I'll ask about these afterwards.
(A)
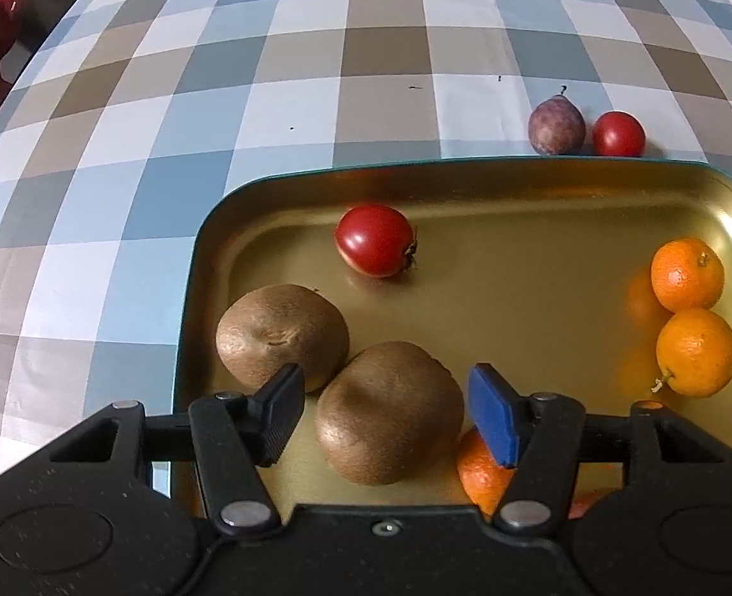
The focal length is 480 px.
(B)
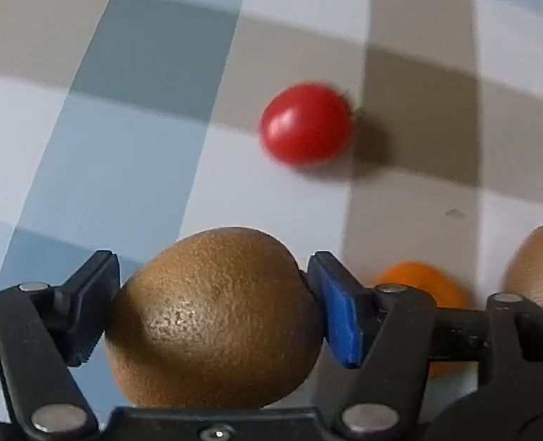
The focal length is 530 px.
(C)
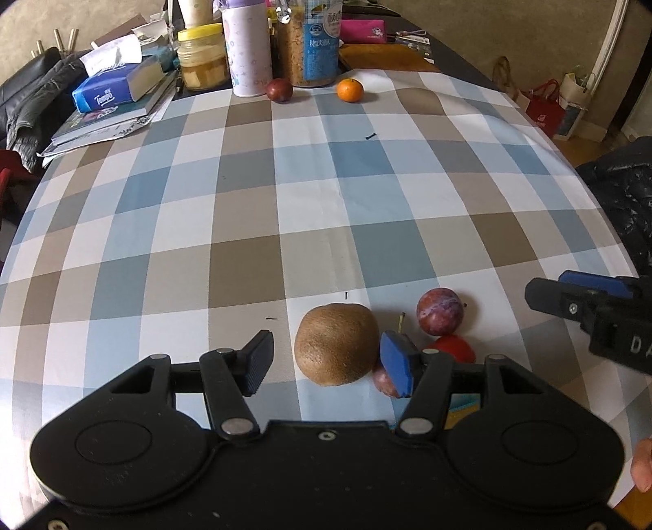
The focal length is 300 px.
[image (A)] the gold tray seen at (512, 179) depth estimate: 9.2 inches
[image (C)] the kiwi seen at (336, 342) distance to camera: 6.9 inches
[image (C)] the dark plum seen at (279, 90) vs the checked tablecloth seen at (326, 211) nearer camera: The checked tablecloth
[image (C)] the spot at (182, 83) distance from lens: 17.3 inches
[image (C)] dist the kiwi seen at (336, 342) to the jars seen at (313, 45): 15.9 inches
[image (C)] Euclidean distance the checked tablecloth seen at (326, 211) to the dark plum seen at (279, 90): 8.7 inches
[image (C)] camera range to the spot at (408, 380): 3.9 inches
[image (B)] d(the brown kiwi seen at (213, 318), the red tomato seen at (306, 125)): 4.0 inches
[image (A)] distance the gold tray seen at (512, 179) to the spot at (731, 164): 7.5 inches
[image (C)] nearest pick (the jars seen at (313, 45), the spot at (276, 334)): The spot at (276, 334)
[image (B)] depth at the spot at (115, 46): 8.9 inches
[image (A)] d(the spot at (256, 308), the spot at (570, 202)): 7.0 inches
